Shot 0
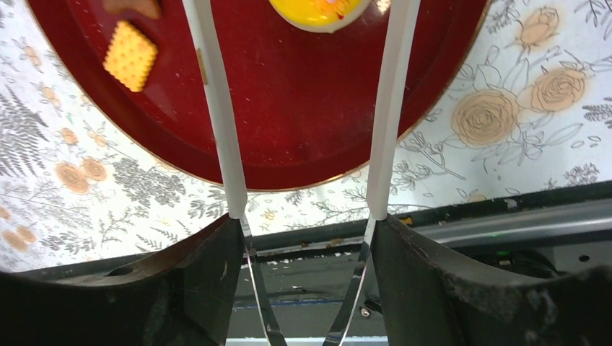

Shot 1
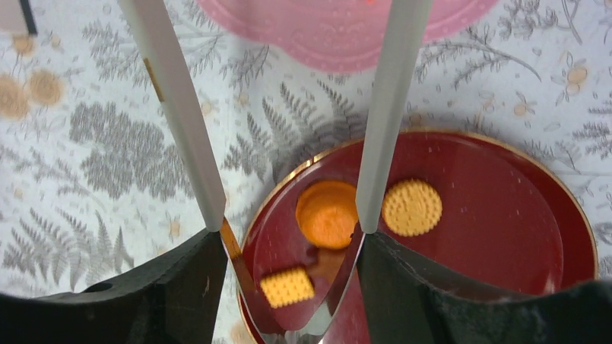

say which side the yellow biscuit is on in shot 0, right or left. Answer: Left.
